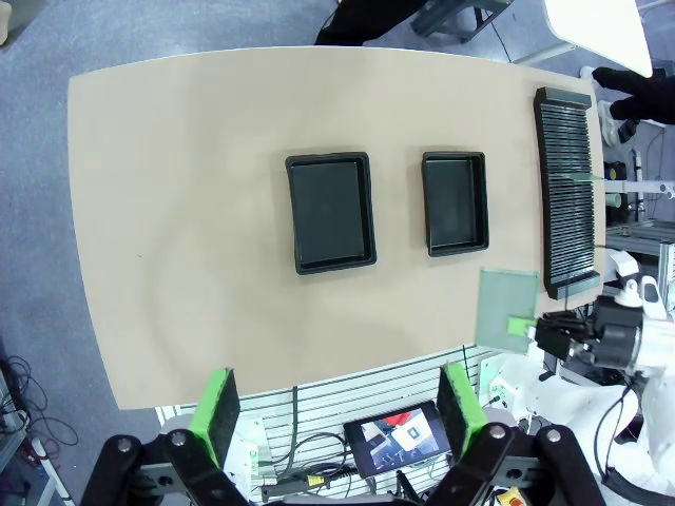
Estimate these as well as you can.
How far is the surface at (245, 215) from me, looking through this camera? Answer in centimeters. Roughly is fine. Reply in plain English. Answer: 60 centimetres from the camera.
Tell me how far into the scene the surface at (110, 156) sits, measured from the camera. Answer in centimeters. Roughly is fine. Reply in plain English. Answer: It's 52 centimetres away.
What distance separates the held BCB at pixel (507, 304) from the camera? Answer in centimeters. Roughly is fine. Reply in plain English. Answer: Roughly 48 centimetres.
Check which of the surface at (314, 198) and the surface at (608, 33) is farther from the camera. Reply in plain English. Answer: I'd go with the surface at (608, 33).
